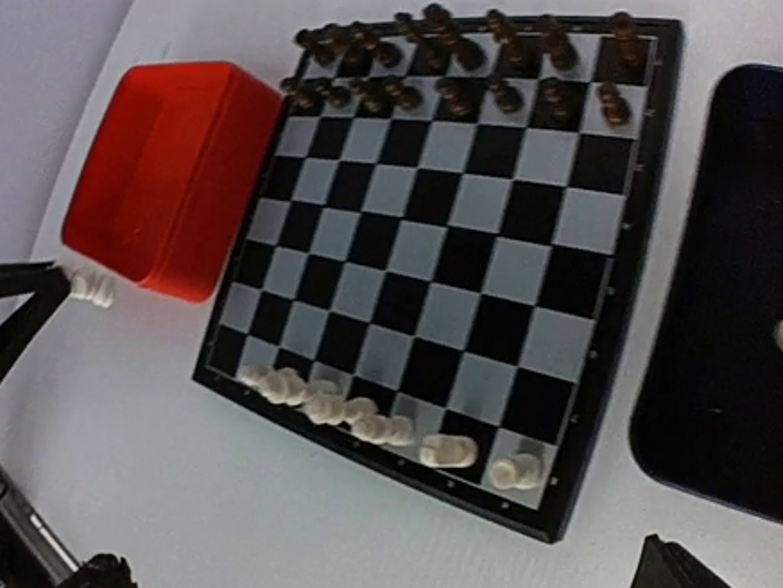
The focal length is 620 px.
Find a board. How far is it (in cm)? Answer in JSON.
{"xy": [429, 260], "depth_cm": 35.1}
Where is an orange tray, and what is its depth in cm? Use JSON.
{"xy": [178, 149], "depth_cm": 55.4}
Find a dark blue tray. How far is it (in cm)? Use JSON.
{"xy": [735, 423], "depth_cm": 24.9}
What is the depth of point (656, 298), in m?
0.282
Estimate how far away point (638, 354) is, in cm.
27.9
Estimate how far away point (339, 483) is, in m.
0.366
